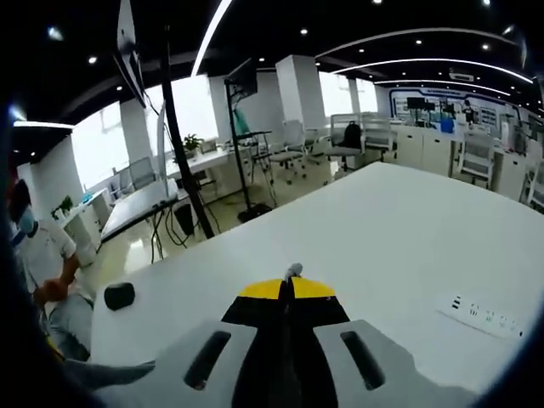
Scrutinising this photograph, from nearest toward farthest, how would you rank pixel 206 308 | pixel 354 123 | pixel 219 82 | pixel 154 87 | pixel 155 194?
pixel 206 308, pixel 155 194, pixel 354 123, pixel 154 87, pixel 219 82

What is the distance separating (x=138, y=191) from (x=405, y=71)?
23.838ft

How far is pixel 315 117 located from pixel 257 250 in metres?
4.293

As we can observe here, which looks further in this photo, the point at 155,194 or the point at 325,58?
the point at 325,58

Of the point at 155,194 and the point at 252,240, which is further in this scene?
the point at 155,194

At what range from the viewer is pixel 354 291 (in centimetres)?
22.6

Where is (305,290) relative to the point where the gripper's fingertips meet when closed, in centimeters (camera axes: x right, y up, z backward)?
(0.3, 0.2, 3.5)

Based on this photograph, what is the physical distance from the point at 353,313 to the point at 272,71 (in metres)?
5.536

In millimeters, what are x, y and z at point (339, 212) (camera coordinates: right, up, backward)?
(148, -38, -438)

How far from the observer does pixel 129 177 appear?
8.971ft

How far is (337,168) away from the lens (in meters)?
3.117

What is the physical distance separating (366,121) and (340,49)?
2.898 m

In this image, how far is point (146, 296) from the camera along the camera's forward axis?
0.809 feet

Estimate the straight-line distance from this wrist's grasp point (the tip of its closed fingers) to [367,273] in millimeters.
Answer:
193

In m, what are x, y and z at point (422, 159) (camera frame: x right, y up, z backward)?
(1.838, 0.499, -1.753)

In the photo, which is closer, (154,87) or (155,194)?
(155,194)

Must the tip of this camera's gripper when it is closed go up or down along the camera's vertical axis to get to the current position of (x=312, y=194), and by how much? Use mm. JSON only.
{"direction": "up", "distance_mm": 67}

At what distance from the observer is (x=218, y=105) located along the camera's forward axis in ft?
13.108

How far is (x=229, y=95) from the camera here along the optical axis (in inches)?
55.76

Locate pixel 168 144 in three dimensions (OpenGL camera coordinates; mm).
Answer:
(-2726, 1305, -3596)

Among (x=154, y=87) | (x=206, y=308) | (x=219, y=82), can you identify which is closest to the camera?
(x=206, y=308)

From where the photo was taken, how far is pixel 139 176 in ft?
8.249

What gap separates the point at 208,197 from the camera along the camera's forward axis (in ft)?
9.171

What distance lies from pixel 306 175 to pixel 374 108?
5.105 meters

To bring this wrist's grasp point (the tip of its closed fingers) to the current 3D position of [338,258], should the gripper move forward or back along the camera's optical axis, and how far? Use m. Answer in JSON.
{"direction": "forward", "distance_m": 0.170}

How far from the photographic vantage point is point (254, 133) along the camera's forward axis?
151.8 centimetres

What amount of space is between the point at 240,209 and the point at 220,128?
113.92 inches
